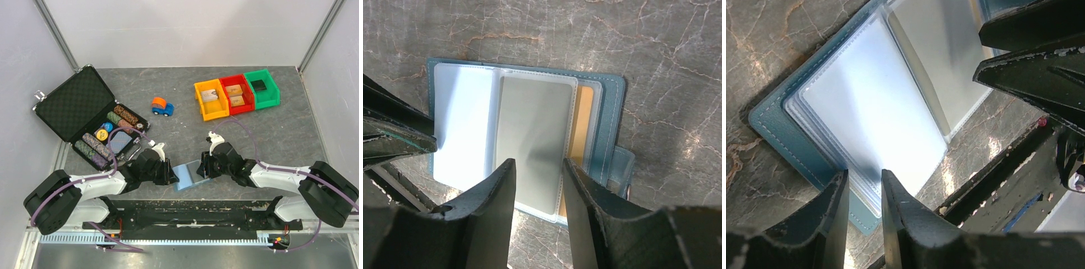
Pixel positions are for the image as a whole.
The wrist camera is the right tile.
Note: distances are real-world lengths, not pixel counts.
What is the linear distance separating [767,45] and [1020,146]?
0.27 meters

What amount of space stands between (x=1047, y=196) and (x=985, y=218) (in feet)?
0.43

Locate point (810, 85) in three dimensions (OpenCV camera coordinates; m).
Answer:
(-0.039, -0.020, 0.116)

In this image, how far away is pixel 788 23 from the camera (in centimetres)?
11.5

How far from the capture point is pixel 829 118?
0.13 meters

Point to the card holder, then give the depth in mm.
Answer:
(781, 132), 116 mm

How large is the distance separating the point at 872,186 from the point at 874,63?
0.212ft

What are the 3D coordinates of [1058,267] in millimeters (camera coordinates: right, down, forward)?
(16, 14, 33)

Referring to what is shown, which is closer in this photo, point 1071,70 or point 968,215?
point 1071,70

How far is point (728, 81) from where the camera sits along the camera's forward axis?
0.339ft

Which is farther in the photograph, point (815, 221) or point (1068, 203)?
point (1068, 203)

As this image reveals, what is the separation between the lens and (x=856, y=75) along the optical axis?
13.2 centimetres

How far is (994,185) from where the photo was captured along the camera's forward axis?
0.28 metres

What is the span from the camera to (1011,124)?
0.27 meters

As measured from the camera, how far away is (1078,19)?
0.548 feet

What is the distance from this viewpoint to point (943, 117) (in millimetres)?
186

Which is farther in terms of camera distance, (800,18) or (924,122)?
(924,122)

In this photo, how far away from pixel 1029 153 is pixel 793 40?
26.9cm
